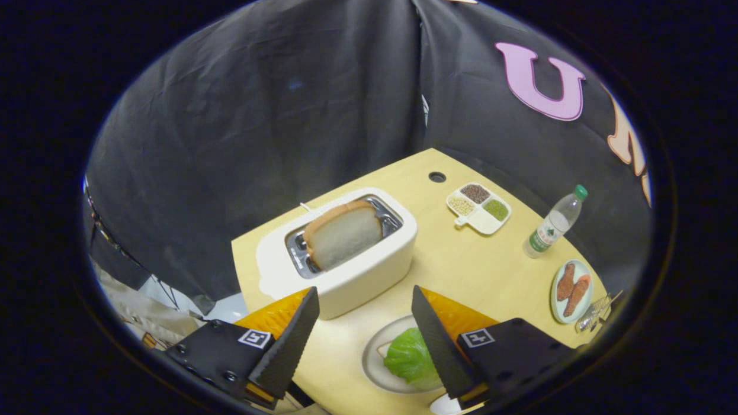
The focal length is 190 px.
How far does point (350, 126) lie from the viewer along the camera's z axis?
654 millimetres

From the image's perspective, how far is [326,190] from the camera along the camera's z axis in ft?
2.63

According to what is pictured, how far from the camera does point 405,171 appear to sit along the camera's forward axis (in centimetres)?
61.1

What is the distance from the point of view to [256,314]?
8.2 centimetres

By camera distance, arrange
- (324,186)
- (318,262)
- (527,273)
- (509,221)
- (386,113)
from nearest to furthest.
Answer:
(318,262)
(527,273)
(509,221)
(386,113)
(324,186)

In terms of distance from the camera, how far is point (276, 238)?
236mm

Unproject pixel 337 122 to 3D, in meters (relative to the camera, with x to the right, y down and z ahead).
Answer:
(-0.111, -0.349, 0.624)

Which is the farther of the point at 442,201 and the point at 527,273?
the point at 442,201

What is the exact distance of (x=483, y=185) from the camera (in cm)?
53.5

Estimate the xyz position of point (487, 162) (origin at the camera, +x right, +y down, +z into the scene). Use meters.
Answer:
(0.430, -0.194, 0.596)

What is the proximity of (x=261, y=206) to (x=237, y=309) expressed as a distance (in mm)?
875

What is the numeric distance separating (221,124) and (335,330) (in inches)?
27.57

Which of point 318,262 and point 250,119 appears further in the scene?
point 250,119

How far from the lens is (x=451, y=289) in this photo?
327 mm

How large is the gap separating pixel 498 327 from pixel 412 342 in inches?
9.51

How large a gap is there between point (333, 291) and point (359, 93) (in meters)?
0.68

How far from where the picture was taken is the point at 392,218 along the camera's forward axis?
0.26 m

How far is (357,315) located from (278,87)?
28.06 inches

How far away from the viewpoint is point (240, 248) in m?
0.41

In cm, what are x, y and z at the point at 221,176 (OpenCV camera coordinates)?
(-51.8, -13.4, 53.0)

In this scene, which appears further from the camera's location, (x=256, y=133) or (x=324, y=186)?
(x=324, y=186)

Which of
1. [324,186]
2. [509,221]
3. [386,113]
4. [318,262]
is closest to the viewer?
[318,262]

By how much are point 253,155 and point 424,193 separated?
569 millimetres
